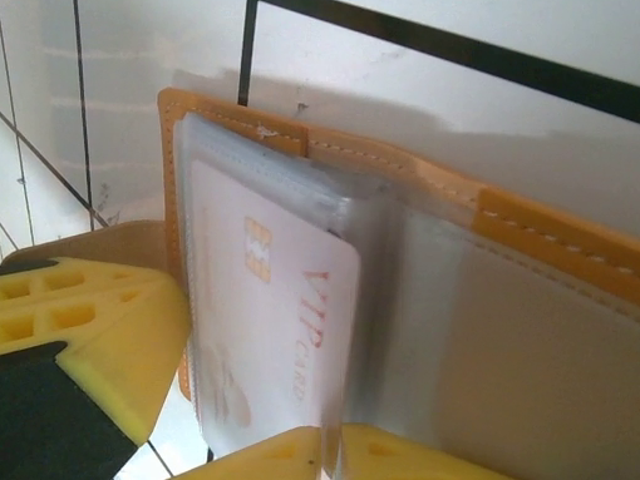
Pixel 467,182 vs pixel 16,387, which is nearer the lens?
Pixel 467,182 is nearer the lens.
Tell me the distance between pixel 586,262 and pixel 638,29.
Looks like 1.1in.
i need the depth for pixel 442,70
About 3.1in.
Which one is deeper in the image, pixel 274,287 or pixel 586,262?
Pixel 274,287 is more distant.
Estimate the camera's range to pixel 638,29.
Roughly 2.3in from the viewpoint.
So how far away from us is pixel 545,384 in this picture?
Estimated at 2.9in.
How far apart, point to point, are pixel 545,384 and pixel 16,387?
~4.0in
